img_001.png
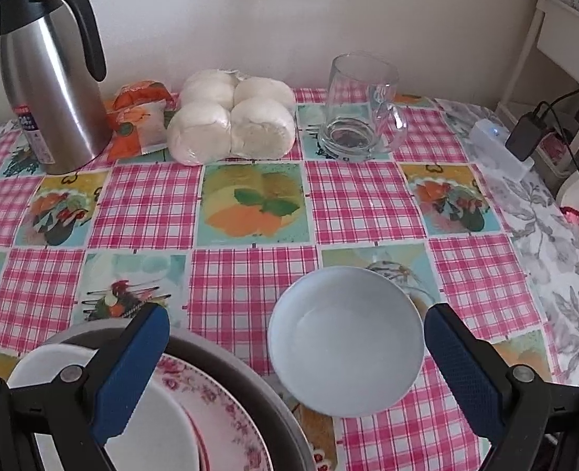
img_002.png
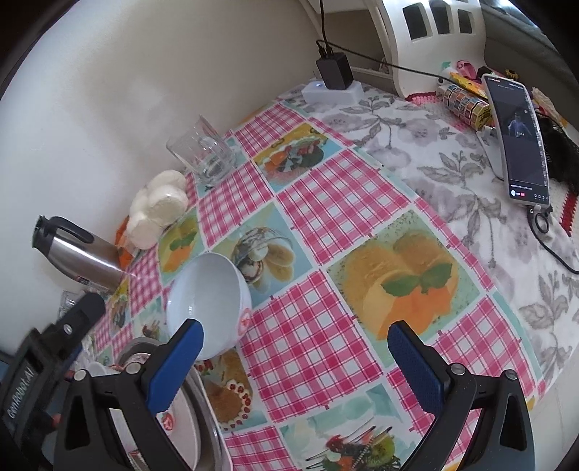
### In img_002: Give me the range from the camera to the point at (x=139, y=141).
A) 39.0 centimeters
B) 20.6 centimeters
A)

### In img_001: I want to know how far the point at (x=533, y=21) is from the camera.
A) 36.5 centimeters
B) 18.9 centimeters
A)

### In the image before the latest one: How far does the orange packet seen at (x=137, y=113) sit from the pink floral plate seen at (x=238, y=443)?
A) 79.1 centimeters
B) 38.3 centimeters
B)

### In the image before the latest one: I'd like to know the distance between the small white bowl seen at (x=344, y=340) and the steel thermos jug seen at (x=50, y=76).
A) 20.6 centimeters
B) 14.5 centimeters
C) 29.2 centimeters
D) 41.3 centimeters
D)

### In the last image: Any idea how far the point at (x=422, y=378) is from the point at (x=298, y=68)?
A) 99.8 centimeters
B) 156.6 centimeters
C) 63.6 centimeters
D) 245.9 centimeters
C)

